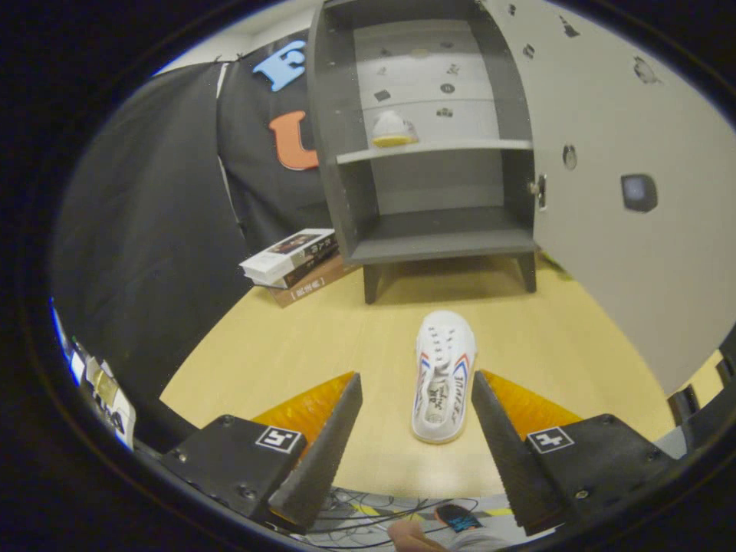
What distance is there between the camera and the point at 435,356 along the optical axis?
0.316m

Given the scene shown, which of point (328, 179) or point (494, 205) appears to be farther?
point (494, 205)

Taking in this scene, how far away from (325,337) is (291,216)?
0.542 m

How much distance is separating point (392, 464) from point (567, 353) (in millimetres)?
315

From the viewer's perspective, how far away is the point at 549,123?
207 millimetres

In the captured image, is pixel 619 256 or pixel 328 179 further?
pixel 328 179

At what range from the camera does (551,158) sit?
0.237 metres

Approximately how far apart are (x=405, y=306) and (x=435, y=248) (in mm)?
157

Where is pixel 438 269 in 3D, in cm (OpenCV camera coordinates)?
(18.2, -2.0, 63.2)

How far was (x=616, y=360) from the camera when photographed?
0.718 ft

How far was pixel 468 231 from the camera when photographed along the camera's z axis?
483mm

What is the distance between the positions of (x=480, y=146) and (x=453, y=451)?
0.486 metres

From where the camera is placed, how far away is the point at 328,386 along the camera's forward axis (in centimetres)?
13.1

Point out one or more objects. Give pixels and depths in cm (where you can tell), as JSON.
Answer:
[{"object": "pale wooden table", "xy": [284, 353], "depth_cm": 44.1}, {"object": "white sneaker", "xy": [444, 376], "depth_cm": 29.0}, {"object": "dark grey shoe cabinet", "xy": [437, 153]}]

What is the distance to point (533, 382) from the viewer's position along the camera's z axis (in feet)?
0.839

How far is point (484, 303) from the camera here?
0.460 meters

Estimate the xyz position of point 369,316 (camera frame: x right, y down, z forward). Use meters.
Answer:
(0.001, 0.093, 0.506)

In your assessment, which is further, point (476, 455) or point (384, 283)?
point (384, 283)
